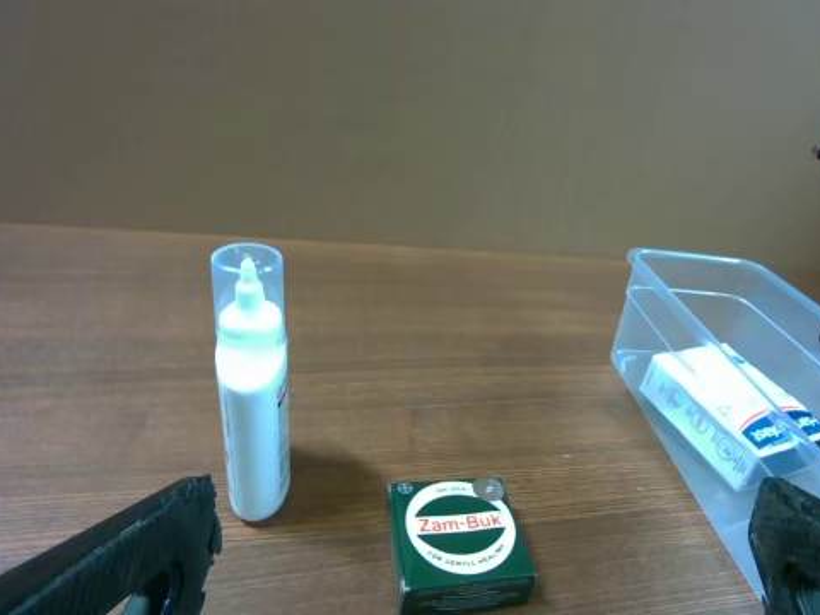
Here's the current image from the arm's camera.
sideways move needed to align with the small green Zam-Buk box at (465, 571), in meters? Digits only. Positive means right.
-0.010
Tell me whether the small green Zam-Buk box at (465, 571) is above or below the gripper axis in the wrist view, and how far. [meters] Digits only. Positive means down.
0.150
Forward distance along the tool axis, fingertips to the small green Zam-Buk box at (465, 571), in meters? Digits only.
0.106
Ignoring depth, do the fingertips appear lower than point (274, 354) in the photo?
yes
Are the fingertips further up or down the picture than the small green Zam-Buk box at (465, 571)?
up
